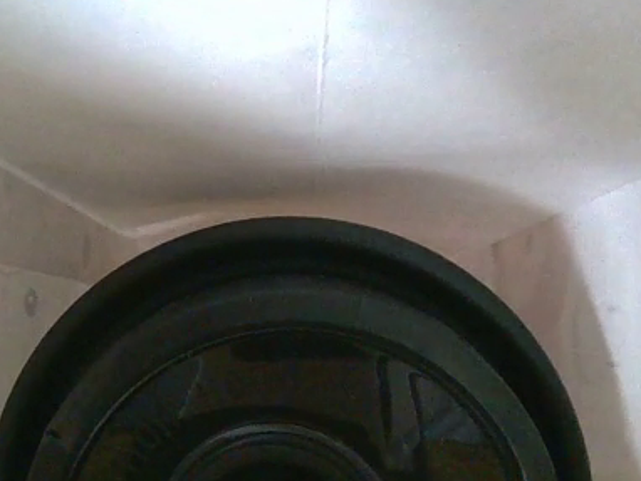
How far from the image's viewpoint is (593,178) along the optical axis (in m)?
0.120

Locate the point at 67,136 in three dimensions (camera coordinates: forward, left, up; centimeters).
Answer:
(10.2, 3.9, 1.6)

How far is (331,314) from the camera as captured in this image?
0.270 feet

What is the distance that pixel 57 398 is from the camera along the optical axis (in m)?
0.091

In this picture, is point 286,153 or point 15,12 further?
point 286,153

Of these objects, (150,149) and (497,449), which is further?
(150,149)

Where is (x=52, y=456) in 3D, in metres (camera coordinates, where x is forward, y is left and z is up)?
(0.080, 0.034, -0.027)

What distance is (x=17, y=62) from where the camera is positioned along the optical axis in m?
0.081

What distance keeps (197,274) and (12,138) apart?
0.038 metres

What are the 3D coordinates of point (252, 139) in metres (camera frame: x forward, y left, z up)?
(0.104, 0.011, 0.016)

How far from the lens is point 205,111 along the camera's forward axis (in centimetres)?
9.5

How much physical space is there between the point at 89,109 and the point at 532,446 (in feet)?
0.247

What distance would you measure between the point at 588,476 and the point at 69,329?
0.076 meters

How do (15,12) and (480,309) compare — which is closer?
(15,12)

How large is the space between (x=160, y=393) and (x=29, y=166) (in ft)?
0.177

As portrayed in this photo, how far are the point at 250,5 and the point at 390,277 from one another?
4.2 cm

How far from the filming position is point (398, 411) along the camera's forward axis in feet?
0.271

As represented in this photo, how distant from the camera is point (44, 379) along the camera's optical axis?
0.091 metres

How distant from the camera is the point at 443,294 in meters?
0.094

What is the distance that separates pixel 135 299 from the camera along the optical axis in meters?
0.093

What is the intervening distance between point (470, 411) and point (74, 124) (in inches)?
2.73
